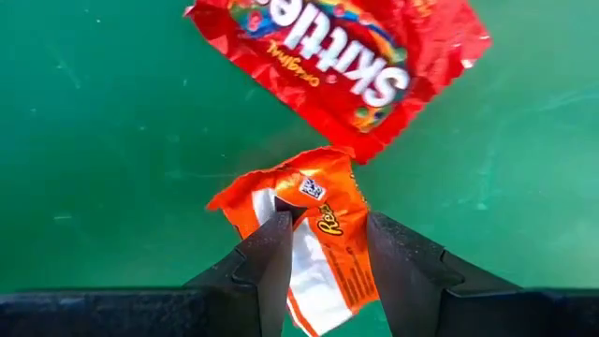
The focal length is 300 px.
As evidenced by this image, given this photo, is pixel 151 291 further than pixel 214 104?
No

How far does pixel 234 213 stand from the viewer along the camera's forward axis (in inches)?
4.13

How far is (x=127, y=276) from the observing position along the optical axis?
0.376 feet

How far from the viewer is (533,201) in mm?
147

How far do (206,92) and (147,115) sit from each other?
0.020 metres

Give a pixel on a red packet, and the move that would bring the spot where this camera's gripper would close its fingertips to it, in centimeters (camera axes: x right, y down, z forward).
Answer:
[338, 56], offset (0.1, -5.4, -1.8)

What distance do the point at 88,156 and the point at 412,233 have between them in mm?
103

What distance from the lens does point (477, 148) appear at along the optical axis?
0.128 m

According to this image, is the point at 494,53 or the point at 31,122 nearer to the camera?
the point at 31,122

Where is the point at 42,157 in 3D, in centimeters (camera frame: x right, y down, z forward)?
(-8.1, -0.4, 9.4)

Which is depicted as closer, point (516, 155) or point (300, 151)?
point (300, 151)

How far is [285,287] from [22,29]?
10.3 centimetres

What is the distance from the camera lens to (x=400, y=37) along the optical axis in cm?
9.1

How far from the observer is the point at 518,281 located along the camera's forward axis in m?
0.166

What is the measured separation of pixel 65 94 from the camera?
0.089 metres

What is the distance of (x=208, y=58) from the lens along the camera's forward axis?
0.307ft

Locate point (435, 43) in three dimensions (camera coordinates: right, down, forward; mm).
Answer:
(42, -40, 95)

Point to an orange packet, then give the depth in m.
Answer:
[314,220], 0.103 m

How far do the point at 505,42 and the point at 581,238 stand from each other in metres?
0.125
